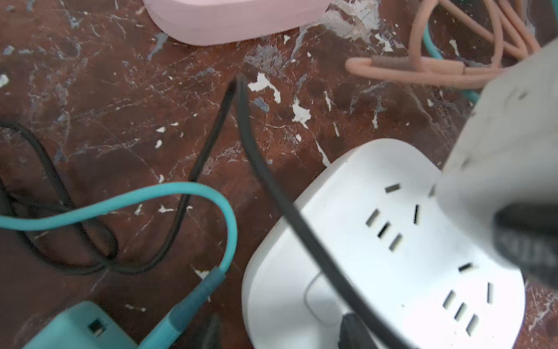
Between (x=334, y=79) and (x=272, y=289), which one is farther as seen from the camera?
(x=334, y=79)

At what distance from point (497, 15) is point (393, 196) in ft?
0.472

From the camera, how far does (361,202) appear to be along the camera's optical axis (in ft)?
0.353

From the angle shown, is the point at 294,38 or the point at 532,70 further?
the point at 294,38

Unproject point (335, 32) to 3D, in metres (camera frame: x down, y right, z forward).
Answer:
(-0.072, 0.031, 0.153)

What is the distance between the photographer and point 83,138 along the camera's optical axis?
0.388ft

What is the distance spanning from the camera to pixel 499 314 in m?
0.113

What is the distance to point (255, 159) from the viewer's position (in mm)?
130

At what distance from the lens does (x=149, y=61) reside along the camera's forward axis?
0.129 m

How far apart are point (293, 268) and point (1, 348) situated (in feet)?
0.355

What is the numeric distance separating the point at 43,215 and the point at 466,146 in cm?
14.8

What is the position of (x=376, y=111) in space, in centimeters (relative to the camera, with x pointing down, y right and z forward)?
(-3.1, 5.2, 15.1)

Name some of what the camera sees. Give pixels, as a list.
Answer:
- thin black cable (273,189)
- salmon cable (424,70)
- teal cable (97,210)

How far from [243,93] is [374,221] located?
8.0cm

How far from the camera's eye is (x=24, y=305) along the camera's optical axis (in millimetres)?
106

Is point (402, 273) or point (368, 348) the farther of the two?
point (402, 273)

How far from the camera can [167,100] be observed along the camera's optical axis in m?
0.128

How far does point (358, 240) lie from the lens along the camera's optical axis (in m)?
0.105
